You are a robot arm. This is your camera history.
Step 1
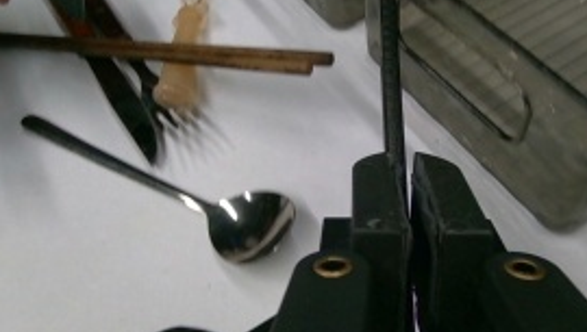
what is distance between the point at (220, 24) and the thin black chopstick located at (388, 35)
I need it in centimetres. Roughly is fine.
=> around 20 centimetres
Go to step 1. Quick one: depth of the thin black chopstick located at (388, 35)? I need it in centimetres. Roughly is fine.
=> around 13 centimetres
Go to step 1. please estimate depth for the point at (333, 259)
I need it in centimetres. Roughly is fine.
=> around 7 centimetres
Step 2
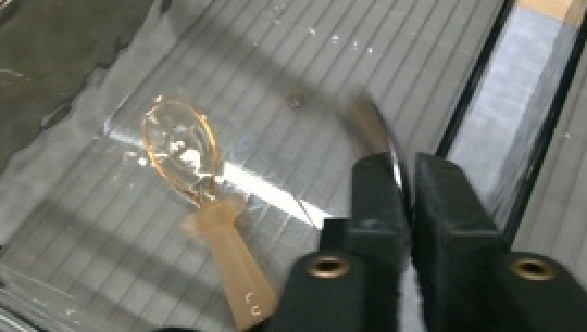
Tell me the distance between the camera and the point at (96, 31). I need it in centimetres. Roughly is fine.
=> around 21 centimetres
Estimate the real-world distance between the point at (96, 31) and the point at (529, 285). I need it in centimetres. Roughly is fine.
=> around 20 centimetres
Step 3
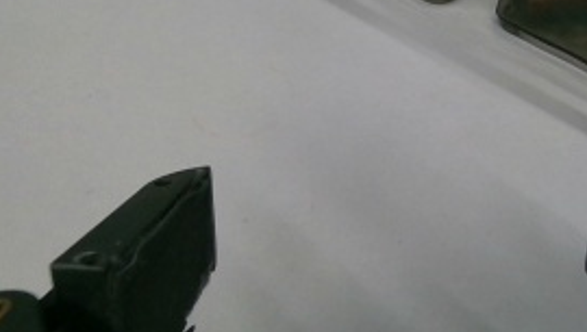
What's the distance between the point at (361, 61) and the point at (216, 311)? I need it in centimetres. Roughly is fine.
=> around 11 centimetres
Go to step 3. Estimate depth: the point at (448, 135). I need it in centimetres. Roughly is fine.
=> around 16 centimetres
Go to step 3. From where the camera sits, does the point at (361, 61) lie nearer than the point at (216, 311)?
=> no
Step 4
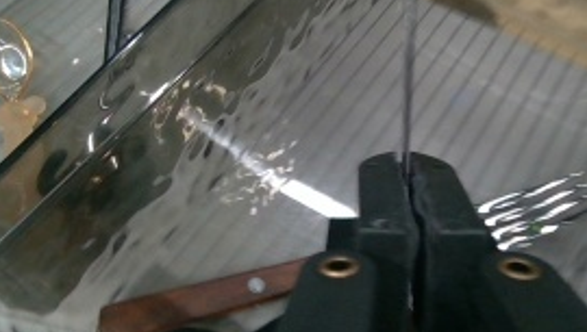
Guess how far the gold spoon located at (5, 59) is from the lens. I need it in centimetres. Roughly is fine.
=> around 27 centimetres
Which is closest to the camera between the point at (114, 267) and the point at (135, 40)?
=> the point at (135, 40)
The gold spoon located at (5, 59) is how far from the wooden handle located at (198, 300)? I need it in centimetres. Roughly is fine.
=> around 18 centimetres
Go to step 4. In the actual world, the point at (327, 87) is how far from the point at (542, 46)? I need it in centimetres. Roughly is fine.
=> around 12 centimetres
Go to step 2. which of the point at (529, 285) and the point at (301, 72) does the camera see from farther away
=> the point at (301, 72)
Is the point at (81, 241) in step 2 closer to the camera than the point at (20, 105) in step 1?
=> yes
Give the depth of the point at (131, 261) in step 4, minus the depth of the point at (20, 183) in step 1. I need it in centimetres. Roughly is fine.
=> -5 centimetres
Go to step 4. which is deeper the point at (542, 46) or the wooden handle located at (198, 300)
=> the point at (542, 46)
